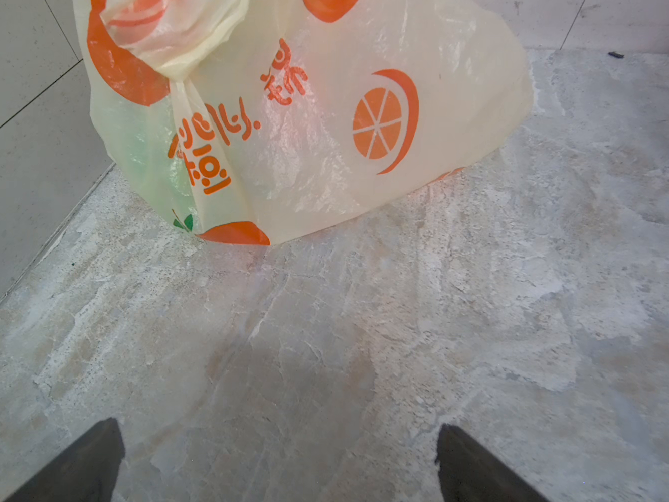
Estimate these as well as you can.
- How far are you from the bag at [303, 79]? Measure from the fingertips. Report lengths in meters.
- About 0.139 m
